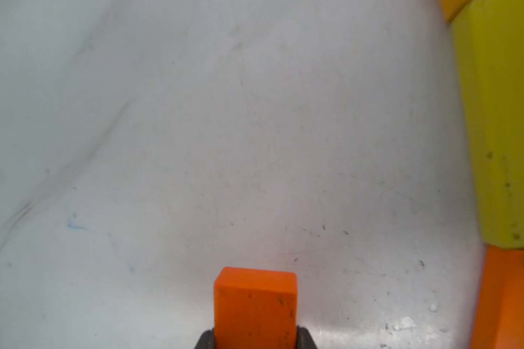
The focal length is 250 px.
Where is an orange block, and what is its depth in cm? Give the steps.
Pixel: (253, 295)
Endpoints: (215, 344), (294, 344)
Span in pixels = 294 − 215 = 79 px
Real span ≈ 2.7 cm
Distance from the camera = focal length × real span ÷ span in pixels = 250 × 2.7 ÷ 79 = 8.5 cm
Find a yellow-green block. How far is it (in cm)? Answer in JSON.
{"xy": [516, 58], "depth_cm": 8.8}
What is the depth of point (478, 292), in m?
0.106
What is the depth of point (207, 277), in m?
0.136
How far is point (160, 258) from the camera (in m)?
0.143
